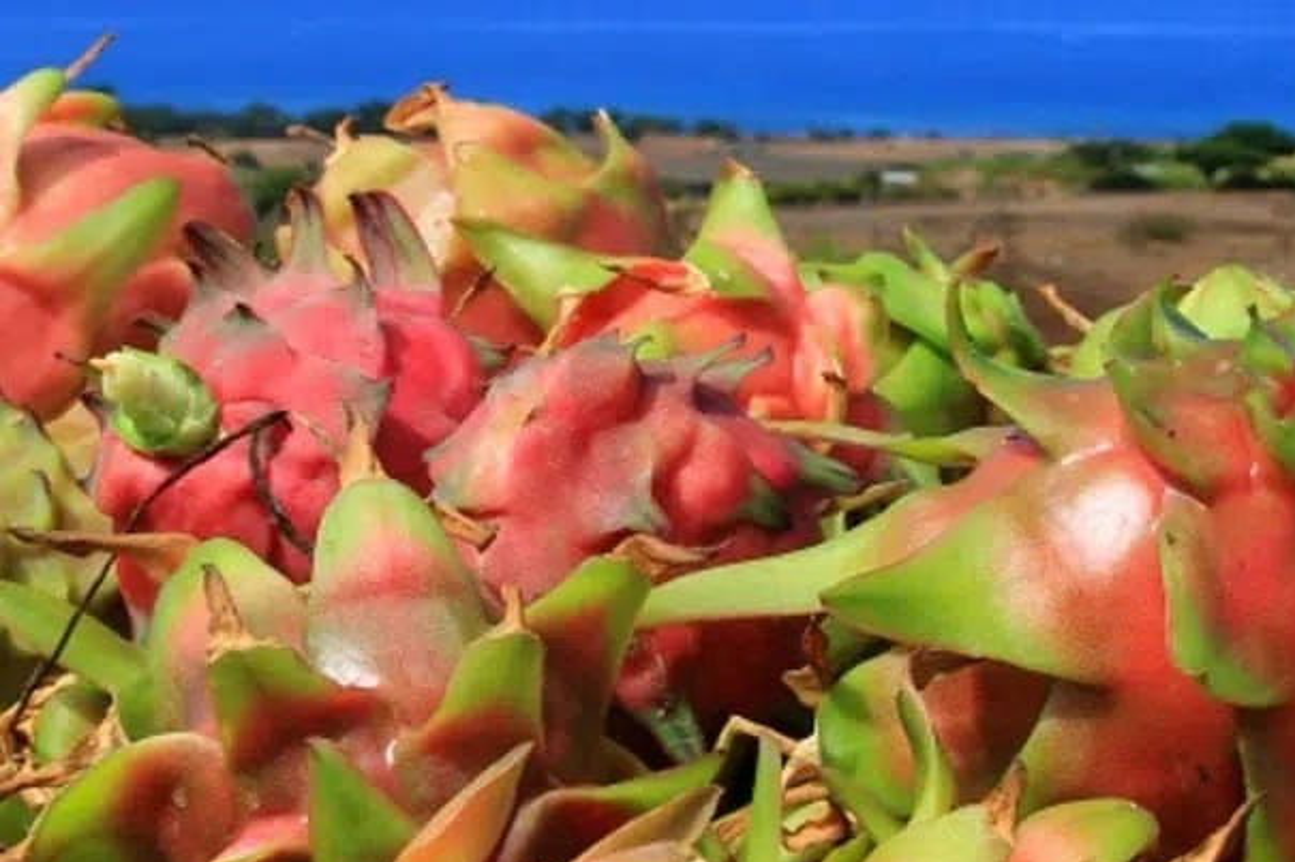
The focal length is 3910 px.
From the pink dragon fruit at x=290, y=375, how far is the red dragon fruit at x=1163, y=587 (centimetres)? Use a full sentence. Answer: The pink dragon fruit at x=290, y=375 and the red dragon fruit at x=1163, y=587 sit about 21.3 centimetres from each other.
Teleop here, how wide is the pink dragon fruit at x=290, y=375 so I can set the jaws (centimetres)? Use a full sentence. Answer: The width across the pink dragon fruit at x=290, y=375 works out to 8.4 centimetres.
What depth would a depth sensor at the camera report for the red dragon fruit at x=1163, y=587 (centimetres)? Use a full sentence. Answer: By my estimate, the red dragon fruit at x=1163, y=587 is 72.6 centimetres from the camera.
